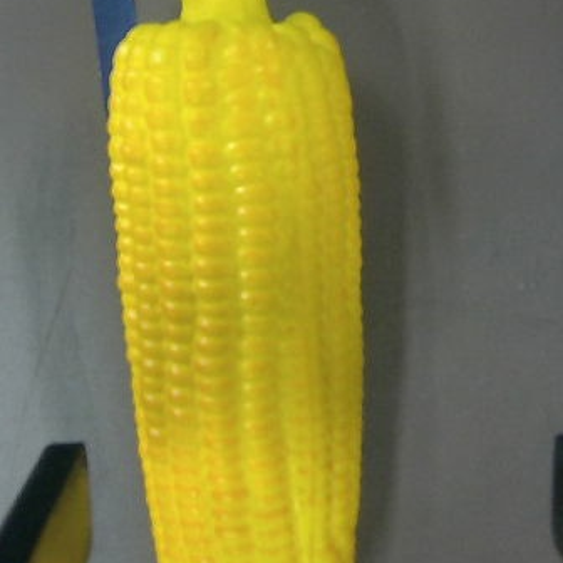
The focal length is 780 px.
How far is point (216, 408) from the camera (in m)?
0.149
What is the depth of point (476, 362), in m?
0.195
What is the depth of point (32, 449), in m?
0.200
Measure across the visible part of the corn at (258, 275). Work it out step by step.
Actual size ~ 4.9 cm
Endpoints: (119, 287), (360, 268)
Apparent size = sqrt((360 - 119)**2 + (287 - 268)**2) = 242 px
